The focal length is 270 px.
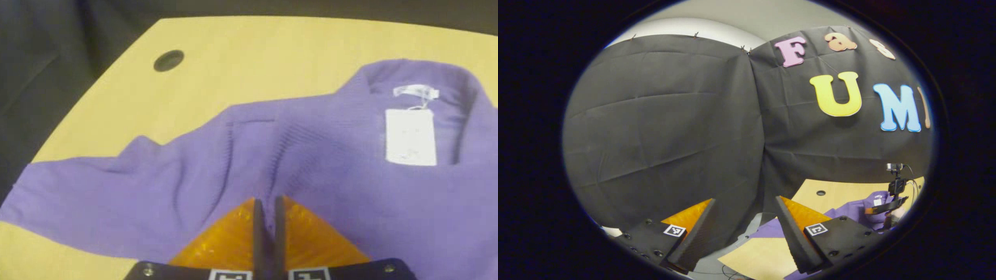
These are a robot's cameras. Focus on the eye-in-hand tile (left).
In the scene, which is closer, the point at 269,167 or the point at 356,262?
the point at 356,262

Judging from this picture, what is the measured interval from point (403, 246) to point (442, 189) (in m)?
0.064

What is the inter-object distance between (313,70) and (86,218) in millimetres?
348

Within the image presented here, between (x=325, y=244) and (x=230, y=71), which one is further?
(x=230, y=71)

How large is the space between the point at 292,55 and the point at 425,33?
0.738 ft

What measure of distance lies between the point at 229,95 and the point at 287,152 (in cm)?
12.9

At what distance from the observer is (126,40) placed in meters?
0.720

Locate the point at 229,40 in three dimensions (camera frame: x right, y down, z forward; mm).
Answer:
(-35, -186, 401)

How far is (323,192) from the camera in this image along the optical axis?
208 mm

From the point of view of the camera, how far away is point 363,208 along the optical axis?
188 mm

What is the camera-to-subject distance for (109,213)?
24.2 centimetres

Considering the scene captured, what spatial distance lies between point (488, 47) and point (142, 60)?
23.56 inches

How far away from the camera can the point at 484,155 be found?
0.164m

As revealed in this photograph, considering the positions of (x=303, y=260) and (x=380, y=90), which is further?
(x=380, y=90)

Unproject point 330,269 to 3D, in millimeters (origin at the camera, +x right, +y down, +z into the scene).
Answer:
(26, 52, 76)

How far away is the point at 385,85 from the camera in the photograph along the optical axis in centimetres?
25.2

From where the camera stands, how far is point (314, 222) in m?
0.121

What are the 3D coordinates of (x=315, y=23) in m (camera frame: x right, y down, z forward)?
(0.110, -0.215, 0.378)

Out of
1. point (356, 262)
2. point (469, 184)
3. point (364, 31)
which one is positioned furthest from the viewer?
point (364, 31)

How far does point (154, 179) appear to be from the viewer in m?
0.255

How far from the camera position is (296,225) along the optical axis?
12.0 cm

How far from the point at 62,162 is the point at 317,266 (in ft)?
1.135

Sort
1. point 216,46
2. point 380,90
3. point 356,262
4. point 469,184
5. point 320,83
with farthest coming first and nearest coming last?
1. point 216,46
2. point 320,83
3. point 380,90
4. point 469,184
5. point 356,262
